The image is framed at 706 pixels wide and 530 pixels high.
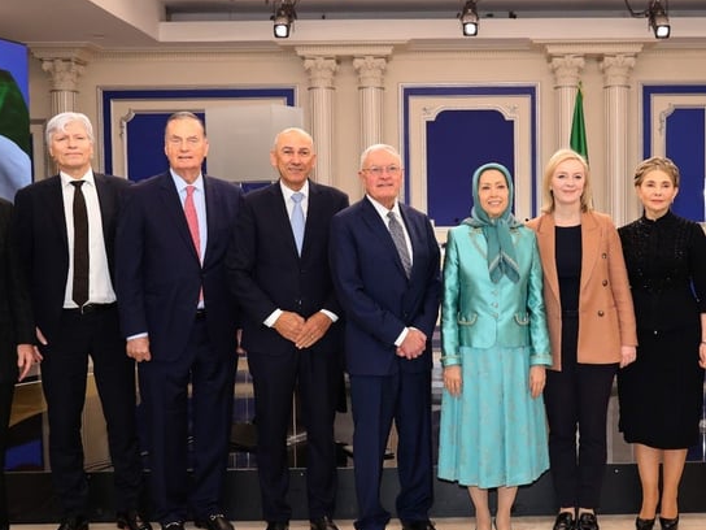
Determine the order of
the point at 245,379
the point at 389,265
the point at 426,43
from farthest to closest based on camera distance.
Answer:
the point at 426,43 → the point at 245,379 → the point at 389,265

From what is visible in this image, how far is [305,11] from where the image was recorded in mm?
8420

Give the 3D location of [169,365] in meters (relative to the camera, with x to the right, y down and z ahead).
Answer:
(-0.72, 0.40, 3.55)

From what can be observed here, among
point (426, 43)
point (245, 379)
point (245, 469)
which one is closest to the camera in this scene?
point (245, 469)

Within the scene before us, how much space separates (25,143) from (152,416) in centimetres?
413

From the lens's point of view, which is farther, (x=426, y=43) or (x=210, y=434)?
(x=426, y=43)

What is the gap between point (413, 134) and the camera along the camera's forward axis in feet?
28.1

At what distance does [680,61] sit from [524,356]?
606cm

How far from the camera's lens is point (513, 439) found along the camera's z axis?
3281 mm

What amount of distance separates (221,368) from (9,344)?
0.79 metres

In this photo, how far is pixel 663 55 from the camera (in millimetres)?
8334

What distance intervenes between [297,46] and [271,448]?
18.2 feet

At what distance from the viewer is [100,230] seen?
365cm

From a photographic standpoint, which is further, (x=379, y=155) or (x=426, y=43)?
(x=426, y=43)

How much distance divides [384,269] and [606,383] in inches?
38.7

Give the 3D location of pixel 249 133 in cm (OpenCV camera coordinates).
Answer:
(-68, -87, 594)

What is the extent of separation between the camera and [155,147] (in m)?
8.77

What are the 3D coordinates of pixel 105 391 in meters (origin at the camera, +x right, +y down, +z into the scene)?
(-1.00, 0.51, 3.66)

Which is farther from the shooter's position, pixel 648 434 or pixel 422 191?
pixel 422 191

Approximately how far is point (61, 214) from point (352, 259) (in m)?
1.18

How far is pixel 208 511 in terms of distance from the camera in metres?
3.72

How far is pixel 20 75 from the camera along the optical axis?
7.06m

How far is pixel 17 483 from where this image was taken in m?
4.03
